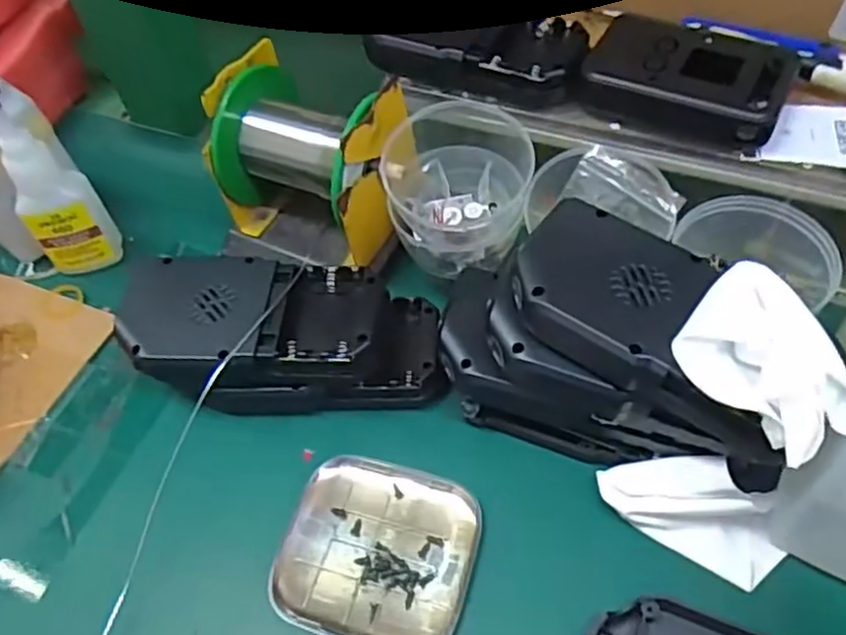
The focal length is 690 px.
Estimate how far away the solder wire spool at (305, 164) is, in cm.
35.5
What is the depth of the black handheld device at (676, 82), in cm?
32.1
